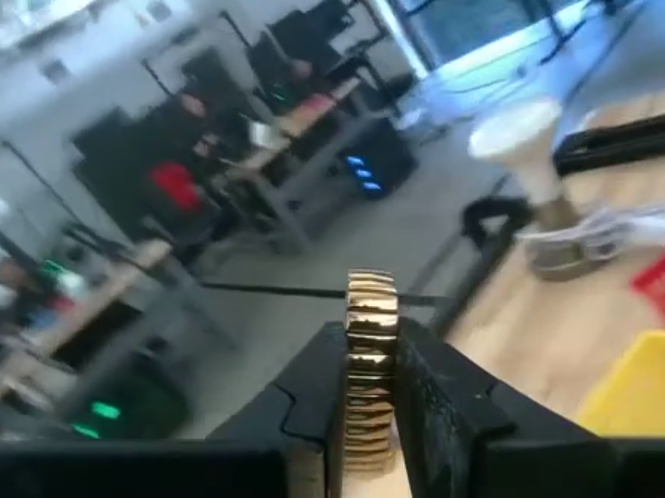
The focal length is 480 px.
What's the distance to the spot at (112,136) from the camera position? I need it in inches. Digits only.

153.0

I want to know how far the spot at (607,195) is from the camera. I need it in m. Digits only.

0.583

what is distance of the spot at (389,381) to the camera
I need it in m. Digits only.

0.100

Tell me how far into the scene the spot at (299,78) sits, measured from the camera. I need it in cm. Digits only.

418.9

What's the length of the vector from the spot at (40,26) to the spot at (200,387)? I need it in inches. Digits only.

120.6

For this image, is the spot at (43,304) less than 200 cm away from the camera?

No.

